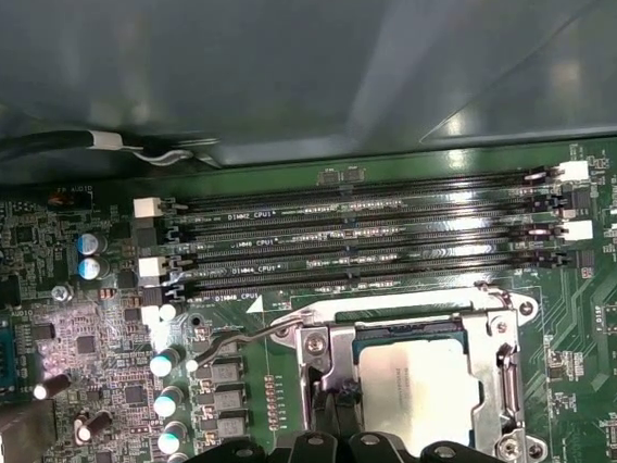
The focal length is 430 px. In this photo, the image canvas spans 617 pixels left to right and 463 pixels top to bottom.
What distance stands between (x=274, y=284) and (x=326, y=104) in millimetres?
78

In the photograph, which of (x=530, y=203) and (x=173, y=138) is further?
(x=530, y=203)

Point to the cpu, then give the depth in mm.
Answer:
[418,386], 157 mm

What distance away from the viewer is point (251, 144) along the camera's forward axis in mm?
148

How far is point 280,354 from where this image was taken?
16.5 centimetres

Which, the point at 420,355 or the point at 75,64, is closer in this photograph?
the point at 75,64

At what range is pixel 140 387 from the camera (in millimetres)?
164

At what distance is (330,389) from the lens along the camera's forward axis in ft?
0.52

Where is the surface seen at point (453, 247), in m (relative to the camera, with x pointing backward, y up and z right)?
(-0.164, -0.006, 0.055)

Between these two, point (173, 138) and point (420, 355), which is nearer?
point (173, 138)

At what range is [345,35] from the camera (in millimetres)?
73

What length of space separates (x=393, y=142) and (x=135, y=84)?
0.09m

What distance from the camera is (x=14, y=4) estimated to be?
5.9 cm

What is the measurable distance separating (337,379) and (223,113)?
0.10 metres

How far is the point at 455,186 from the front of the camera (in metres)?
0.16

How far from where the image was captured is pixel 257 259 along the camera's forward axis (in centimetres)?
16.4

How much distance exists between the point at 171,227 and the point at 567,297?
15.3 centimetres

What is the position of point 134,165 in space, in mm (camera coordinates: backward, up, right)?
(-152, 23, -61)
